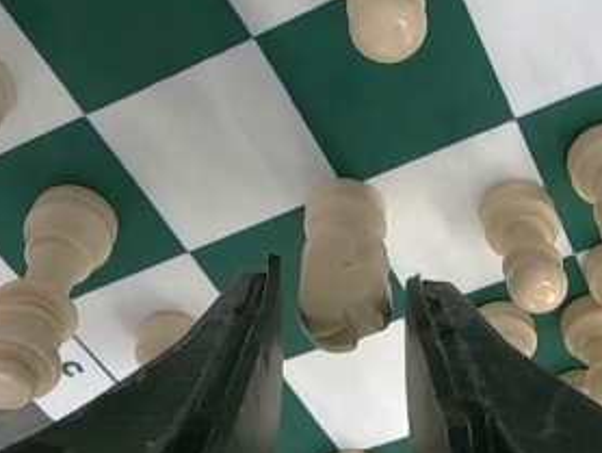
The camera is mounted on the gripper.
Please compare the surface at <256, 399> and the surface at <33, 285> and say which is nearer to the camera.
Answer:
surface at <256, 399>
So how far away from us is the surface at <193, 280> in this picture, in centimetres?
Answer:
18.9
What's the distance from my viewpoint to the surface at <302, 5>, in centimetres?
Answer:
15.0
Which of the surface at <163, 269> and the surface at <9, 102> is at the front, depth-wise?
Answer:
surface at <9, 102>
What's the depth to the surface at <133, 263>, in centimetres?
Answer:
18.7
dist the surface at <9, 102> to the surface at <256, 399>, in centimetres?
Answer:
8.8
